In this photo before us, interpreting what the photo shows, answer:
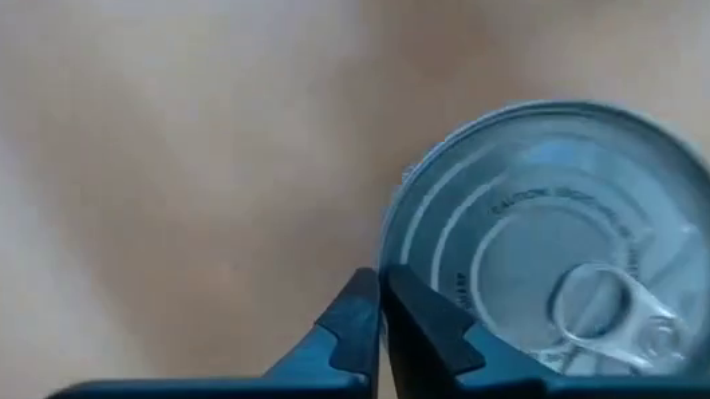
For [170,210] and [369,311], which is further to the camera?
[170,210]

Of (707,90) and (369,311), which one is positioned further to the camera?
(707,90)

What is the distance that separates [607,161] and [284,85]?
94 mm

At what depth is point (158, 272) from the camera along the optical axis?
136 mm

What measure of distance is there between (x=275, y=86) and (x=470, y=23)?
59mm

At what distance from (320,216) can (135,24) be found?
0.08 metres

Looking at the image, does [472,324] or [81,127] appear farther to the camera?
[81,127]

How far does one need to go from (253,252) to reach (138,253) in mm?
37

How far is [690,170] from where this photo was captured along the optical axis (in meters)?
0.12

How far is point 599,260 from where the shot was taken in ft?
0.40

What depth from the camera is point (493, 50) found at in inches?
4.98

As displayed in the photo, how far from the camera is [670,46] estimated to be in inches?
4.92

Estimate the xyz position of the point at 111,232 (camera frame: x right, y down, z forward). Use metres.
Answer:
(-0.077, 0.010, 0.135)

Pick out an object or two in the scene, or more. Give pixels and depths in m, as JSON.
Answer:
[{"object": "blue-walled tin", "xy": [565, 240], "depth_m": 0.123}]

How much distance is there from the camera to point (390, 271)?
0.342 feet

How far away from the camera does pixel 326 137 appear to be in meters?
0.13

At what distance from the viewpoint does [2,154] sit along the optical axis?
5.27 inches

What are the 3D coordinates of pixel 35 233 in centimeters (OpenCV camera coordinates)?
(-10.3, 1.1, 13.6)
